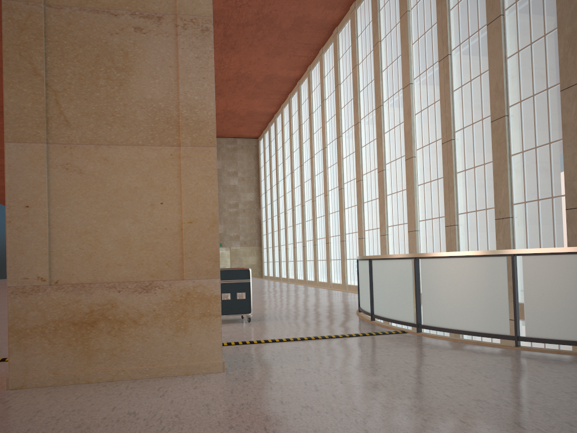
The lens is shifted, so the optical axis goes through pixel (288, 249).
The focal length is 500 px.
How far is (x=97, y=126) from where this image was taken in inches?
294

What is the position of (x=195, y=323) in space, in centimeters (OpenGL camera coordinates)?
(-144, -115, -768)

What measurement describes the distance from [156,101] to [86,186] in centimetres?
168

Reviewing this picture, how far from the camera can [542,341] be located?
28.3 feet

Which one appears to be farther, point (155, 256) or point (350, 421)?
point (155, 256)

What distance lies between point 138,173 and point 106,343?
2.58 m

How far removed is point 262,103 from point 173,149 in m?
43.3

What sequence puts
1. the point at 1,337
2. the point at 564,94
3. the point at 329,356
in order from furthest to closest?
1. the point at 564,94
2. the point at 1,337
3. the point at 329,356

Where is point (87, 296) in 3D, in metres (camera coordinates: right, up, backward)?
(-2.96, -0.69, -7.34)

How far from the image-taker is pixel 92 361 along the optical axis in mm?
7321

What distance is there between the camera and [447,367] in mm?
7527

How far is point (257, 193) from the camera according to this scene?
62868mm

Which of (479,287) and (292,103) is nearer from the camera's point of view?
(479,287)

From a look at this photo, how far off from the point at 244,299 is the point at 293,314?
7.86 ft

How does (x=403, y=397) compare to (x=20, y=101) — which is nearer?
(x=403, y=397)

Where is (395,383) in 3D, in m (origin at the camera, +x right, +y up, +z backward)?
(1.44, -1.80, -6.68)

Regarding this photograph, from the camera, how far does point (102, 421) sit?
215 inches

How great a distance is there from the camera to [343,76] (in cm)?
3281

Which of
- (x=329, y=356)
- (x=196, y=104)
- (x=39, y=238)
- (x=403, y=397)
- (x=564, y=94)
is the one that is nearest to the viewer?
(x=403, y=397)

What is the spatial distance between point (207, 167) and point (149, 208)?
43.0 inches

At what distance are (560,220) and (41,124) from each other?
14.1m

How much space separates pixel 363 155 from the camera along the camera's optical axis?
2988 centimetres

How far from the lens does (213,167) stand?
308 inches
